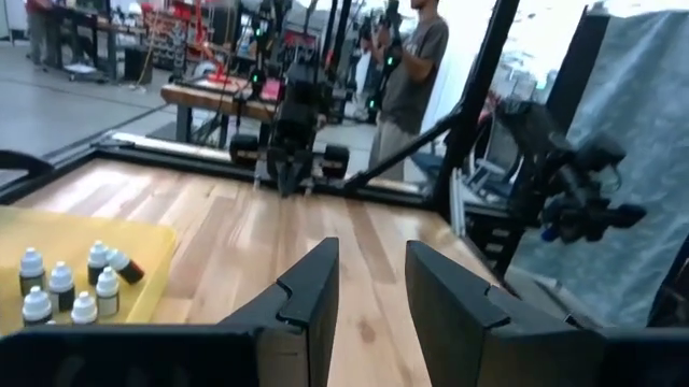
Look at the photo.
The side-to-side move that centers the gripper on the white nozzle @ (37, 310) is 264 mm to the left.
Centering the tool tip on the bottle @ (109, 285) calls for a sideways translation of 231 mm to the left.
Relative to the camera, the white nozzle @ (37, 310) sits at a depth of 282 mm.
Depth-wise, along the approach, the bottle @ (109, 285) lies in front of the fingers by 175 mm.
For the jaws to point directly at the bottle @ (109, 285), the camera frame direction is down.
The gripper's vertical error to the white nozzle @ (37, 310), expressed in its own frame, is 128 mm down.
